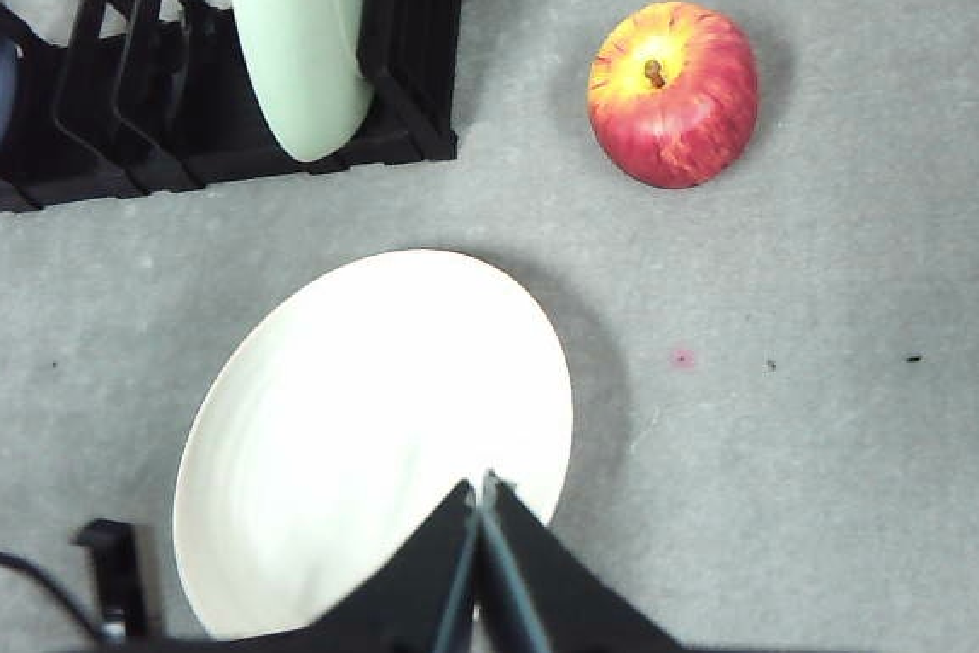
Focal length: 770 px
<question>If air were blown at the apple from the photo's middle outward, which way would the apple be pushed, right or left?
A: left
B: right</question>
<answer>B: right</answer>
<question>If the robot turned its wrist camera as little as possible so that the apple just slipped out of view, would it turn left or right?
A: right
B: left</question>
<answer>B: left</answer>
